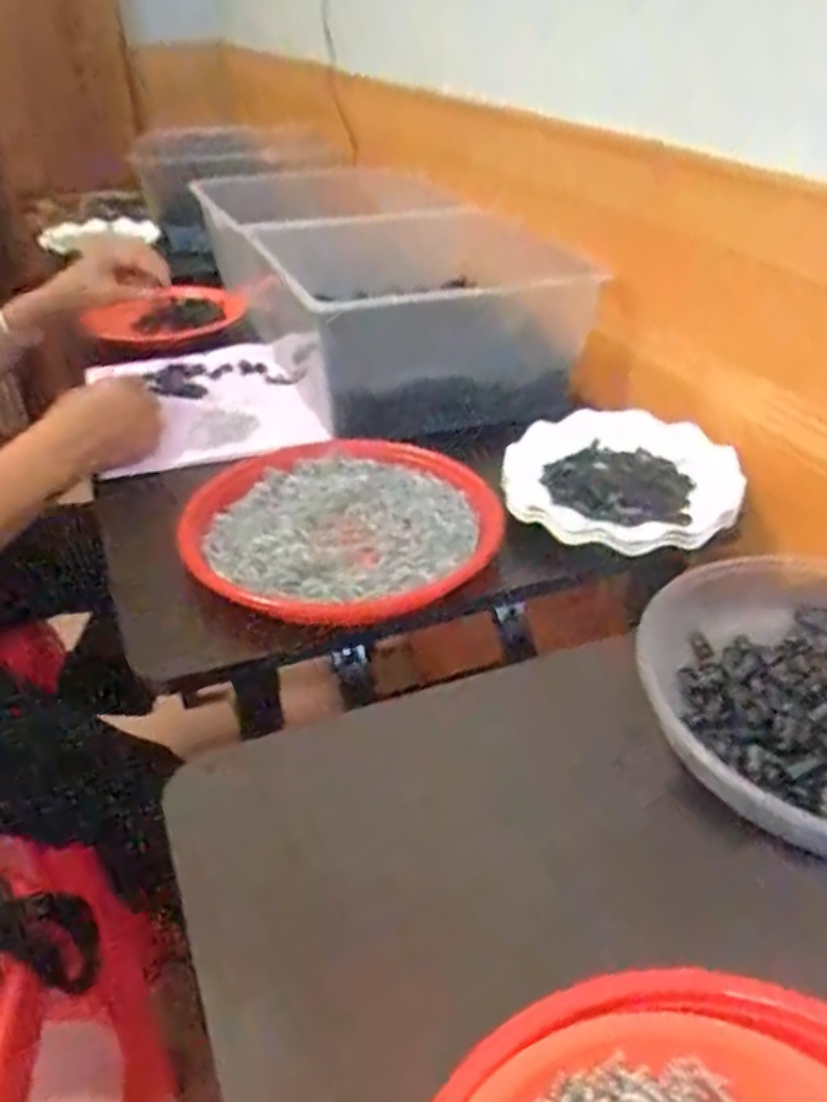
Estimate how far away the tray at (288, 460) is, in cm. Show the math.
Edges: (176, 528), (506, 528)
Actual size ≈ 26.4 cm
Apparent size = 506 − 176 = 330 px
Focal length ≈ 840 px
Depth = focal length × actual size / apparent size = 840 × 26.4 / 330 = 67.2 cm
